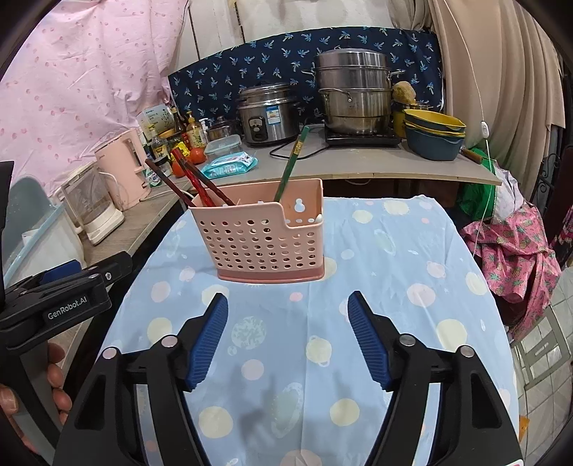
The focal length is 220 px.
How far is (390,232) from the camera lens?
404 millimetres

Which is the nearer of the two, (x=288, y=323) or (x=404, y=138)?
(x=288, y=323)

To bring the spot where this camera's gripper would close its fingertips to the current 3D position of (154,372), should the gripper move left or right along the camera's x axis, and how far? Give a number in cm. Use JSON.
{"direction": "left", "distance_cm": 4.7}

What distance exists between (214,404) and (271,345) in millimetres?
114

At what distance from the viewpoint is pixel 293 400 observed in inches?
8.35

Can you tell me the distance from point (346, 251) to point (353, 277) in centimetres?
5.9

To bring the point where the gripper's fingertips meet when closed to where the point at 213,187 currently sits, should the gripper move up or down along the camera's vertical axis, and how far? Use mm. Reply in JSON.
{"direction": "up", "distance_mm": 107}

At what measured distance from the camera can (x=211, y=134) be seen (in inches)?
38.44

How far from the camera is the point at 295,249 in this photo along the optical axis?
12.38 inches

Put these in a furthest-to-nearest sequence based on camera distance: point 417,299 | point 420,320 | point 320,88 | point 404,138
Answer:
1. point 404,138
2. point 320,88
3. point 417,299
4. point 420,320

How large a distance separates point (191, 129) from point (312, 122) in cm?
61.9

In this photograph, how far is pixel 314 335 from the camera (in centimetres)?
27.5

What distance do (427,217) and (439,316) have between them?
25.3 centimetres

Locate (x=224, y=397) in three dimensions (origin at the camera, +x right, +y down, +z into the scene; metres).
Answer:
(-0.080, 0.196, 0.220)

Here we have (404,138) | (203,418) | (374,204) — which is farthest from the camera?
(404,138)

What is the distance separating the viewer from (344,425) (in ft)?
0.585

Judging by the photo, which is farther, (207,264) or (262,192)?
(207,264)

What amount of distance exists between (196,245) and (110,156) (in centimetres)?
45.6

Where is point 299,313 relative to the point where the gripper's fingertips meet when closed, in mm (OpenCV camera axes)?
(16, 67, 174)

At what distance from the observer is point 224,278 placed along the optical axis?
371 mm

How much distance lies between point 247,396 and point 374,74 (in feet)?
2.840

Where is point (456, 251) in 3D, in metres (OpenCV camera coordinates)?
(0.321, 0.021, 0.335)

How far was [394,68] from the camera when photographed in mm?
730

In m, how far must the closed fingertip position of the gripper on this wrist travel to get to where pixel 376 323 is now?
0.058

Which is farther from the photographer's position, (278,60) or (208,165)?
(278,60)

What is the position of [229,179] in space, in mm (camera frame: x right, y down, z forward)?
(-183, -194, 661)

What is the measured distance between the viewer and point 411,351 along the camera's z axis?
65 mm
